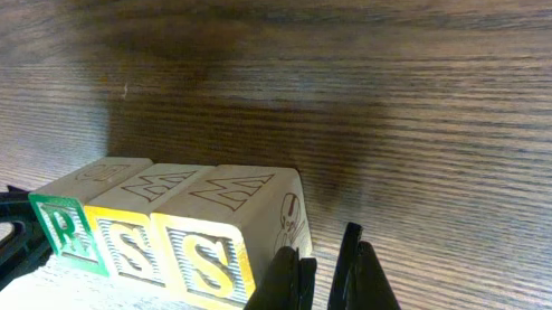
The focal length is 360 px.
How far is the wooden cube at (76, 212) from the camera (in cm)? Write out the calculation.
True span ≈ 3.7 cm
Opposite edges: (59, 257), (97, 161)
Apparent span = √((97 − 59)² + (257 − 161)²) = 103 px
Depth = focal length × true span / apparent span = 360 × 3.7 / 103 = 12.9 cm
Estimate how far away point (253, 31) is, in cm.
10.0
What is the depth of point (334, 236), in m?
0.113
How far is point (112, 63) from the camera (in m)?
0.129
